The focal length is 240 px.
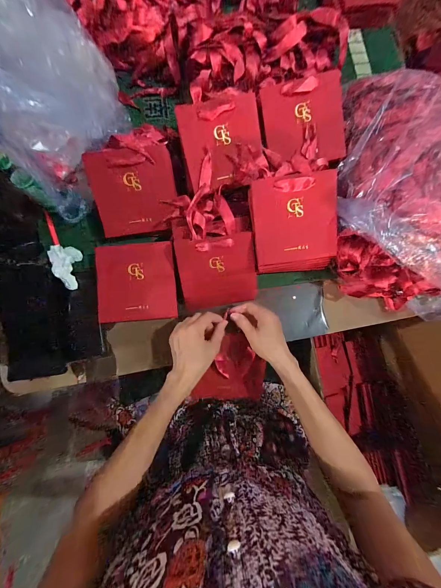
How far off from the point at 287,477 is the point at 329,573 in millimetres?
141

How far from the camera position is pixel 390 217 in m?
0.351

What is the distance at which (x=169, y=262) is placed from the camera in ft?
1.446

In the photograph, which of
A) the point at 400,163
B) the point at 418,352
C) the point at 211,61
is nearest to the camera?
the point at 400,163

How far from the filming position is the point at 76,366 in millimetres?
447

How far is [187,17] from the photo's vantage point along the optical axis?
465 millimetres

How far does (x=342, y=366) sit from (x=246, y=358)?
0.463 m

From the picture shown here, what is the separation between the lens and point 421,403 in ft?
2.248

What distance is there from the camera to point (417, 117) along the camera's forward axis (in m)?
0.392

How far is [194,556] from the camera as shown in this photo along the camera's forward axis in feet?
0.711

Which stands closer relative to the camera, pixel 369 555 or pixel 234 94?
pixel 369 555

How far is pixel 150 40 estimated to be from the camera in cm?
47.9

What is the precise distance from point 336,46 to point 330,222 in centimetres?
37.1

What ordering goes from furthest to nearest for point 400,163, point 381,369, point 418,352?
point 381,369, point 418,352, point 400,163

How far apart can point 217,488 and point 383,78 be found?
0.697m

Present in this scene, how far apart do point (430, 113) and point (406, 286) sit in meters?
0.286

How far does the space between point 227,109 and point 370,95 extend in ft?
0.862

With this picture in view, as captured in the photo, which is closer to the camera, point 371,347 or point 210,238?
point 210,238

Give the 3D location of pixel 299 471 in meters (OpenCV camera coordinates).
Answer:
(0.141, 0.316, 0.425)

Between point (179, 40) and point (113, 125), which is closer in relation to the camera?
point (113, 125)

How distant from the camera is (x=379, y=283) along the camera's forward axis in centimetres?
41.1

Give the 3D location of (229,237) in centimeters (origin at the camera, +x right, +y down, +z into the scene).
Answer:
(1.6, -9.8, 41.2)

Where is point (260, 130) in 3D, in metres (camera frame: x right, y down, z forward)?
(0.073, -0.297, 0.433)
